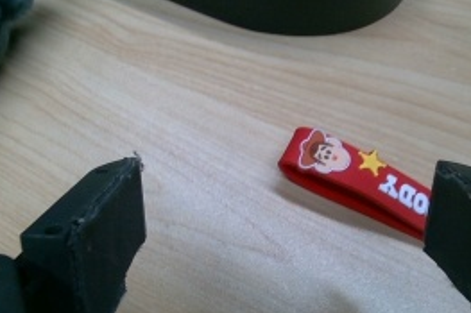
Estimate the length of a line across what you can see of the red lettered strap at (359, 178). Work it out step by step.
Physical size ≈ 2.2 cm
Edges: (347, 207), (372, 151)
Size in the image = √((372 - 347)² + (207 - 151)²) = 61 px
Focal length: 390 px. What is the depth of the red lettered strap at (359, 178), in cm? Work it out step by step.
Distance from the camera = focal length × physical size / size in the image = 390 × 2.2 / 61 = 14.1 cm
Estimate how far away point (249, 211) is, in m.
0.137
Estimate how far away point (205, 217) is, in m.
0.134
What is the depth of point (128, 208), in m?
0.089
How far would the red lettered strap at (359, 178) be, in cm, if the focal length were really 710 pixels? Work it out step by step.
Distance from the camera = focal length × physical size / size in the image = 710 × 2.2 / 61 = 25.6 cm
